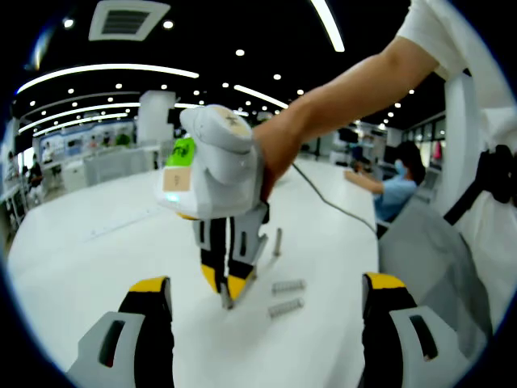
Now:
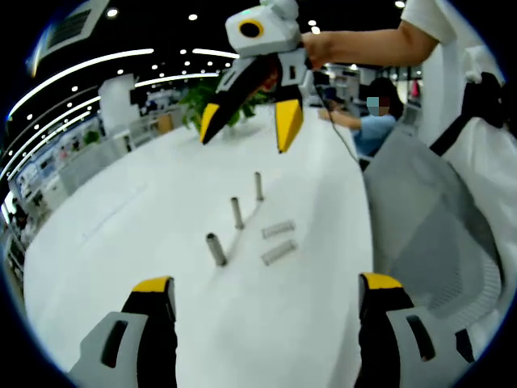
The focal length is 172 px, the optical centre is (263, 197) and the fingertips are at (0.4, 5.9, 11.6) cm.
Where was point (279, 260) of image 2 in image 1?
[284, 315]
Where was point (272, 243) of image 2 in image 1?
[281, 298]
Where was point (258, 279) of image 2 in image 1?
[261, 330]
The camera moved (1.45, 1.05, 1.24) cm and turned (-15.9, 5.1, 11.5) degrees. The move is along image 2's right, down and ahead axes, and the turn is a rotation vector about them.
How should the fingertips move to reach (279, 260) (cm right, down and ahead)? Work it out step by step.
In image 1: (284, 315)
Lens distortion: too large to triangulate
Depth by eye ≈ 22.4 cm
Right of the camera ≈ 2.1 cm
Down from the camera ≈ 8.5 cm
Offset = (right, down, depth) − fingertips = (2.1, 8.5, 22.4) − (0.4, 5.9, 11.6) = (1.7, 2.6, 10.8) cm
Between the fingers? no
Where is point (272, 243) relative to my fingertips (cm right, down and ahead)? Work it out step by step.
In image 1: (281, 298)
Lens distortion: too large to triangulate
Depth by eye ≈ 24.8 cm
Right of the camera ≈ 1.3 cm
Down from the camera ≈ 6.8 cm
Offset = (right, down, depth) − fingertips = (1.3, 6.8, 24.8) − (0.4, 5.9, 11.6) = (0.9, 0.9, 13.2) cm
Between the fingers? no
